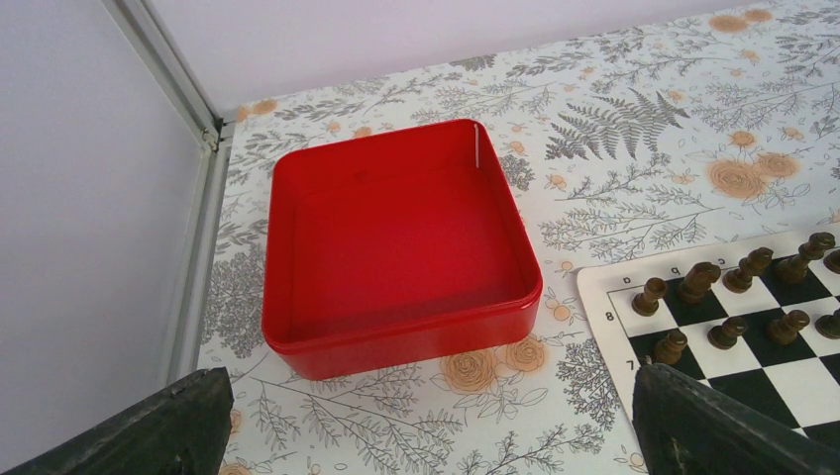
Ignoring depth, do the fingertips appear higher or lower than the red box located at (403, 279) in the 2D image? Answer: lower
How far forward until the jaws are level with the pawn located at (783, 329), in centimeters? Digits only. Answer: 15.7
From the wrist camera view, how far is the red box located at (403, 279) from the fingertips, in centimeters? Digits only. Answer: 24.9
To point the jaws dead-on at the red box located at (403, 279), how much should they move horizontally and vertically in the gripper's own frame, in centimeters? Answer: 1.9 left, 10.5 down
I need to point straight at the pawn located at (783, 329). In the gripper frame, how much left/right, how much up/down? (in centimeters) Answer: 23.2 right, 10.1 down
